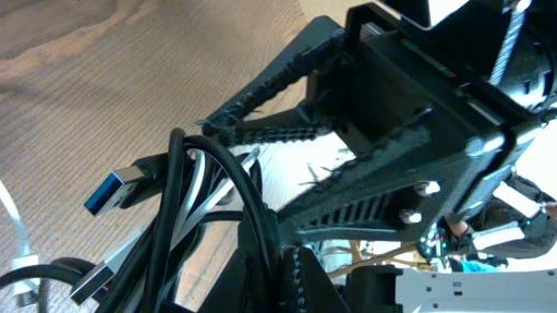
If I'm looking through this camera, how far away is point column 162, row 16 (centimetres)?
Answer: About 39.8 cm.
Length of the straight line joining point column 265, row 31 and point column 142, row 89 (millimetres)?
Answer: 325 mm or so.
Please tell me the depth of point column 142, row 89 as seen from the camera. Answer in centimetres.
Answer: Somewhere near 35.4 cm.
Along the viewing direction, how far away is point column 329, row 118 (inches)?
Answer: The depth is 7.4 in.
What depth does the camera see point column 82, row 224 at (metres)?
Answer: I'd estimate 0.280 m.
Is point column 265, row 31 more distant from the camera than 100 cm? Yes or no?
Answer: No.
